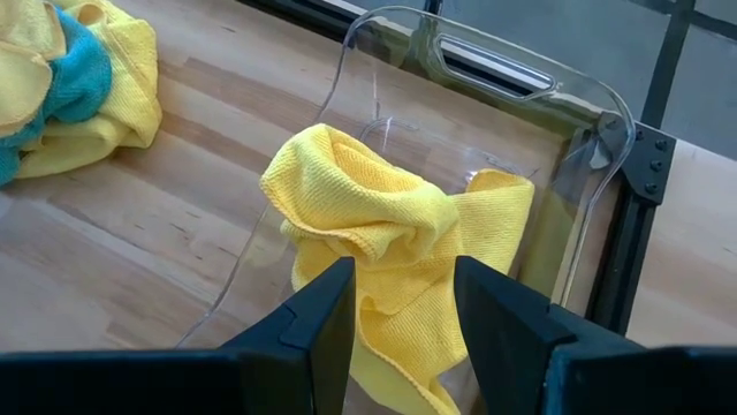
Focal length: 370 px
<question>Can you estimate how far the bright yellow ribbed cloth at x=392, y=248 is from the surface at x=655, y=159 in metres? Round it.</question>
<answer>0.24 m</answer>
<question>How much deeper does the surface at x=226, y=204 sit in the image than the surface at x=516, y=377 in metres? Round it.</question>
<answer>0.22 m</answer>
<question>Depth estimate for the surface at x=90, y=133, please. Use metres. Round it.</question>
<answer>0.27 m</answer>
